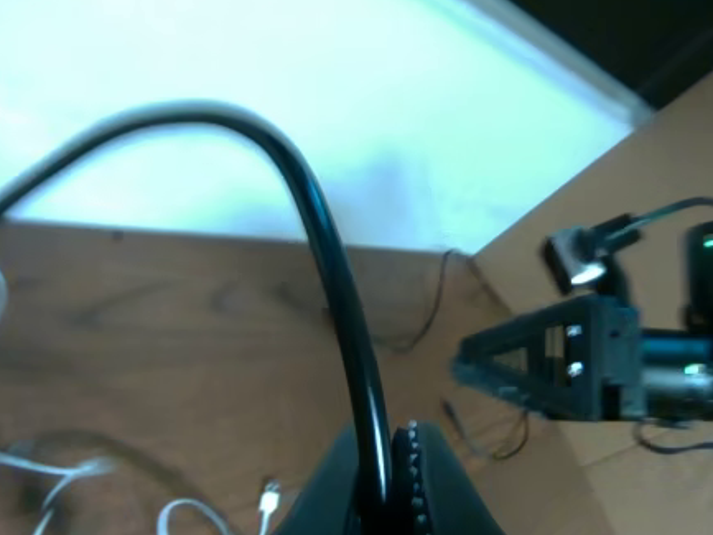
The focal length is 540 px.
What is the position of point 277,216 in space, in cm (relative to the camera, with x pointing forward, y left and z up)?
(66.8, 9.6, 6.3)

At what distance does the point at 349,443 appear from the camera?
83 mm

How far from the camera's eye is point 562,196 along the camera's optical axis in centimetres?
89.9

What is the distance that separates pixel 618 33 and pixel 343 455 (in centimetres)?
74.4

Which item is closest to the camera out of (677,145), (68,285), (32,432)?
(32,432)

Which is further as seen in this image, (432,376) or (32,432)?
(432,376)

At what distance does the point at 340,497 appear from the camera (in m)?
0.067

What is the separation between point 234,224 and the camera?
25.57 inches

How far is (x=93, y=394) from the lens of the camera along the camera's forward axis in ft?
1.535

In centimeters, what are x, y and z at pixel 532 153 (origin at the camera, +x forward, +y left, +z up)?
(77.1, -26.0, 16.7)

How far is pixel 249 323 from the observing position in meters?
0.612

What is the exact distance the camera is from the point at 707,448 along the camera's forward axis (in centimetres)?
73.3

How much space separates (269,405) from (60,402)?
19.4cm

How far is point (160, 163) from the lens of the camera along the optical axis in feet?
1.710

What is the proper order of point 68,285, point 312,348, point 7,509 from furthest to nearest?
point 312,348 > point 68,285 > point 7,509

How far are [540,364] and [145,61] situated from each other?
365mm

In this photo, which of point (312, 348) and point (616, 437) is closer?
point (312, 348)

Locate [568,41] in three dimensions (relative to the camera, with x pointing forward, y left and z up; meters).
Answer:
(0.639, -0.262, 0.278)

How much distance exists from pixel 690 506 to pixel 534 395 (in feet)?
2.200

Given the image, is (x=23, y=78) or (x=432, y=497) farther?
(x=23, y=78)

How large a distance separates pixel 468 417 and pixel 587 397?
1.672 feet

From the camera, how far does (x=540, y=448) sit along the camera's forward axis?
811 mm

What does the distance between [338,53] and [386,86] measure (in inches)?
2.94
